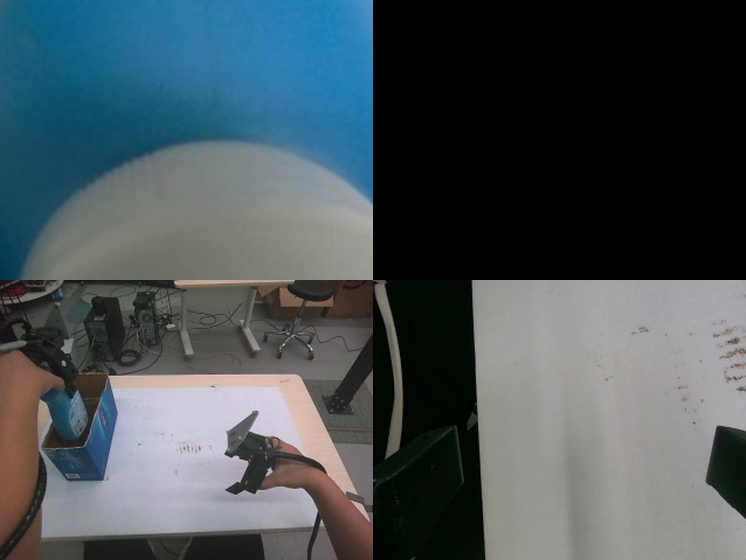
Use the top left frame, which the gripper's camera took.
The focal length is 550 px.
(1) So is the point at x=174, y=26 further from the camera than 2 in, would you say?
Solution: yep
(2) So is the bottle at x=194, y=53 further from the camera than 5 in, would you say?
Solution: nope
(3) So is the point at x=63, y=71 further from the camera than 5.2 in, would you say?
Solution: nope
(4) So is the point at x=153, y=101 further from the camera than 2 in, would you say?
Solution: yep
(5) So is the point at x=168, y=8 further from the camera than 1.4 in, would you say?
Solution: yep
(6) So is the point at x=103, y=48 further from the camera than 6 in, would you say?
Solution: nope
